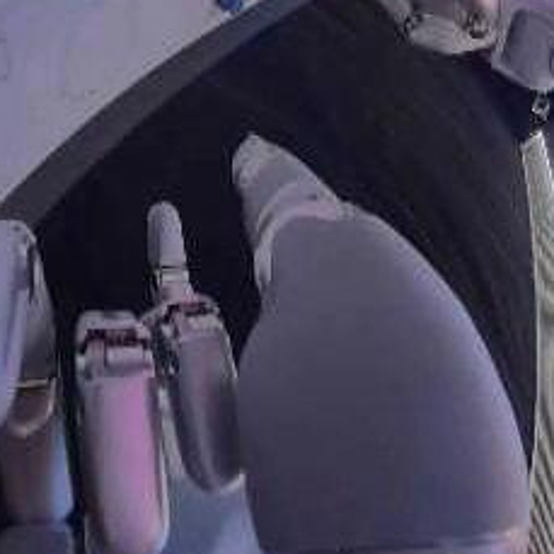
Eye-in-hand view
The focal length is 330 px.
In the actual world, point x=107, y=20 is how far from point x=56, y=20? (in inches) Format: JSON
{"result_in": 1.6}
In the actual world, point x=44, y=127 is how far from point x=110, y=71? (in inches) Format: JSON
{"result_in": 2.3}
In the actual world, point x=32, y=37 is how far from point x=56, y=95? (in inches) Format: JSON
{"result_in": 1.9}
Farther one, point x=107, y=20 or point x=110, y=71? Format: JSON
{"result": "point x=110, y=71"}
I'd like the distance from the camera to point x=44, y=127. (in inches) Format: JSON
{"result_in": 6.5}
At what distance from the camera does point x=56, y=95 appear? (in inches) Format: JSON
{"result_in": 6.3}
